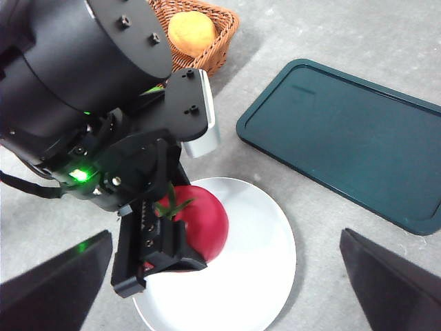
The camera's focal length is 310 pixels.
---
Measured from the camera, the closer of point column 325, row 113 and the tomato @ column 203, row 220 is the tomato @ column 203, row 220.
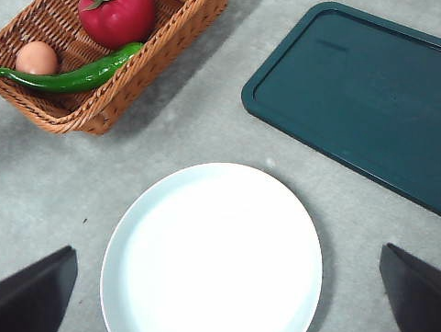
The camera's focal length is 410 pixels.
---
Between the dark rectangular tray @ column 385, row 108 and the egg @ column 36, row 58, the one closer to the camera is the dark rectangular tray.
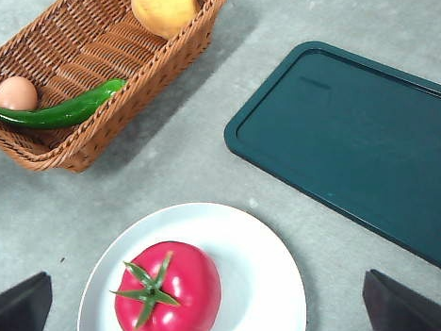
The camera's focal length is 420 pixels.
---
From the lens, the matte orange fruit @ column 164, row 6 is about 46.7 centimeters away.
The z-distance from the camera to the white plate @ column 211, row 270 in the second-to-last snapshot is 34.9 centimeters.
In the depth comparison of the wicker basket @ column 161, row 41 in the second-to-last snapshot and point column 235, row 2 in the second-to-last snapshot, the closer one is the wicker basket @ column 161, row 41 in the second-to-last snapshot.
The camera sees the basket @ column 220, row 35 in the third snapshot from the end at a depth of 44.8 centimeters.
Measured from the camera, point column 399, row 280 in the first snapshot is 8.6 centimeters away.
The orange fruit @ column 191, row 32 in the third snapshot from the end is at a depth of 46.1 centimeters.
